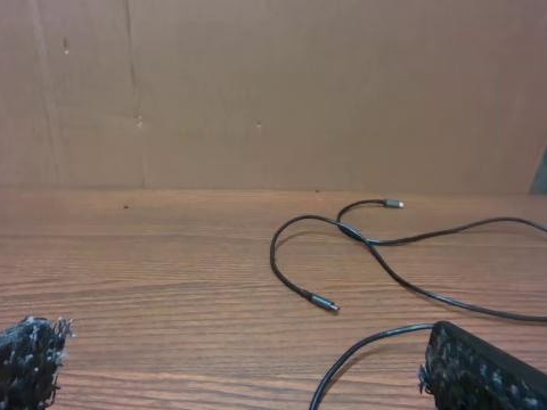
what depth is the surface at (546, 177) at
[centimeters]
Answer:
65.1 cm
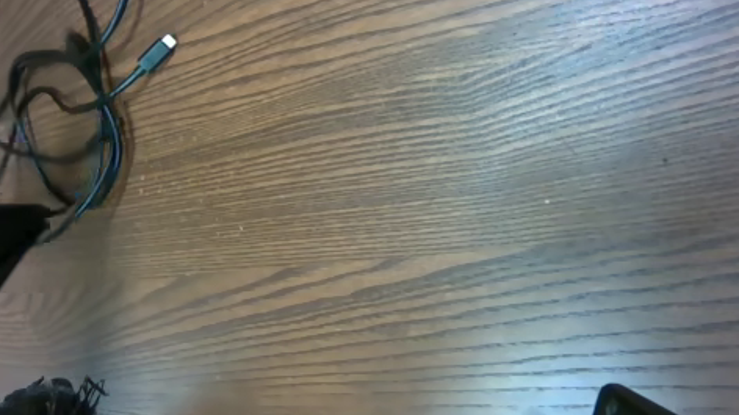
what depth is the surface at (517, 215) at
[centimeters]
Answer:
25.8 cm
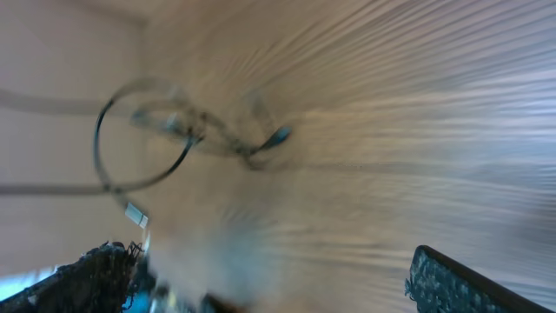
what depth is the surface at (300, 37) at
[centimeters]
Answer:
40.4 cm
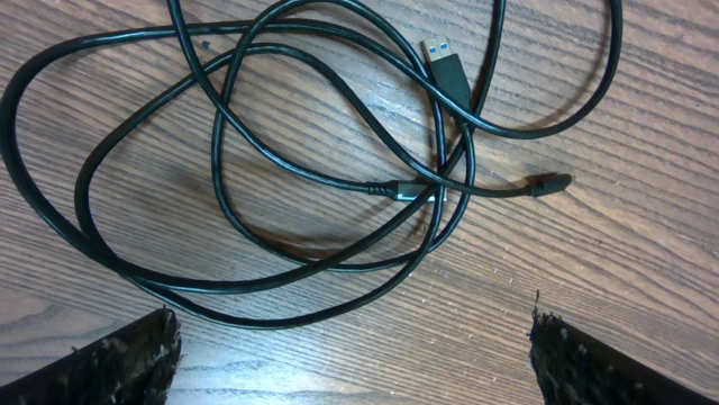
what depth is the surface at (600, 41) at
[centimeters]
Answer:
20.0 cm
